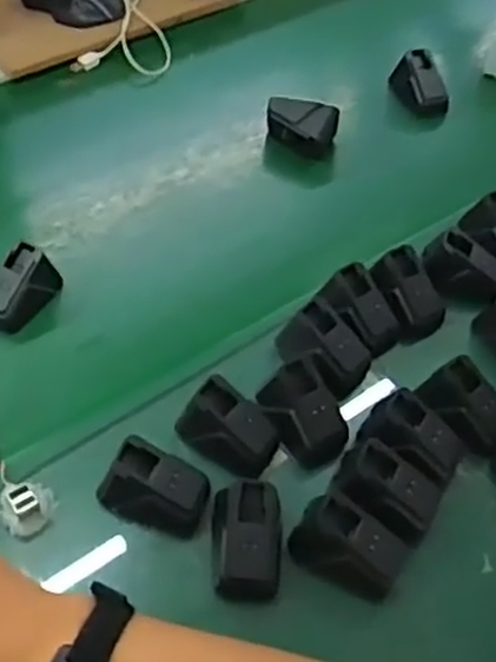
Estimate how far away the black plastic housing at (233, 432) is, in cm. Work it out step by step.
Endpoints: (190, 399), (270, 462)
True size: about 6.9 cm
Apparent size = sqrt((270 - 190)^2 + (462 - 399)^2) = 102 px
Focal length: about 790 px
Depth = focal length * true size / apparent size = 790 * 6.9 / 102 = 53.4 cm
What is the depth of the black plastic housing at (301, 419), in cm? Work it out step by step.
Endpoints: (278, 370), (333, 459)
True size: about 7.3 cm
Apparent size = sqrt((333 - 278)^2 + (459 - 370)^2) = 105 px
Depth = focal length * true size / apparent size = 790 * 7.3 / 105 = 54.9 cm
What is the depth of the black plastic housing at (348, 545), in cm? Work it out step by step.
Endpoints: (302, 517), (400, 571)
True size: about 7.0 cm
Apparent size = sqrt((400 - 302)^2 + (571 - 517)^2) = 112 px
Depth = focal length * true size / apparent size = 790 * 7.0 / 112 = 49.4 cm
